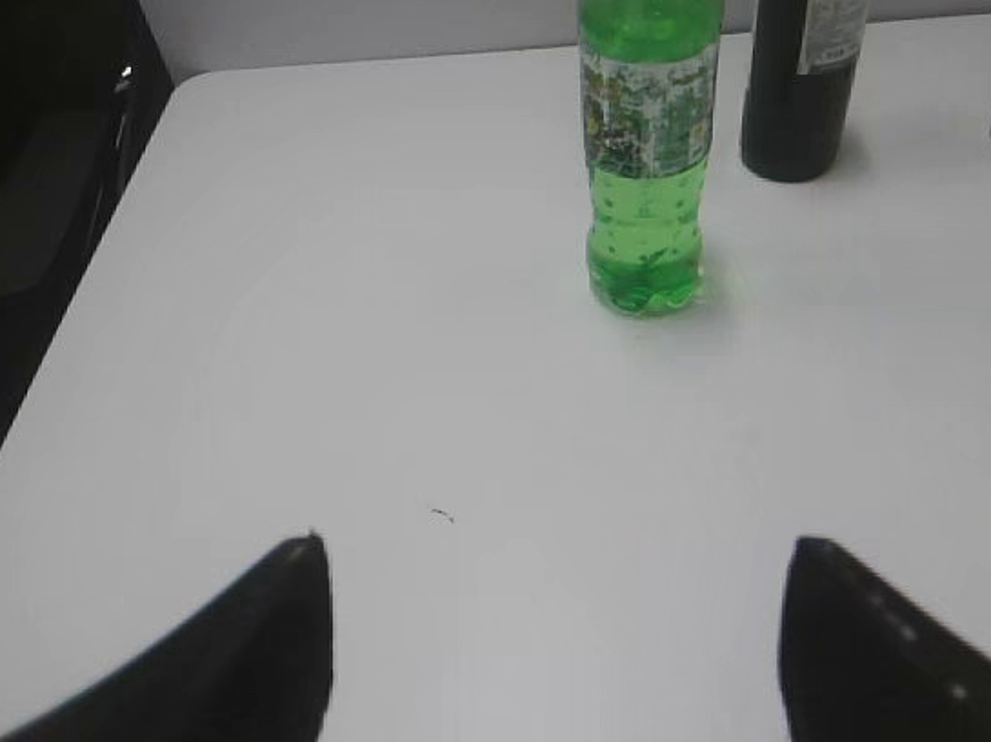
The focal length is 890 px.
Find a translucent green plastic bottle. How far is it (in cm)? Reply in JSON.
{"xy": [650, 10], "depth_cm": 35.5}
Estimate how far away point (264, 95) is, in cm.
65.6
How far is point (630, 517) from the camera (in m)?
0.403
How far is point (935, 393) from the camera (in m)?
0.439
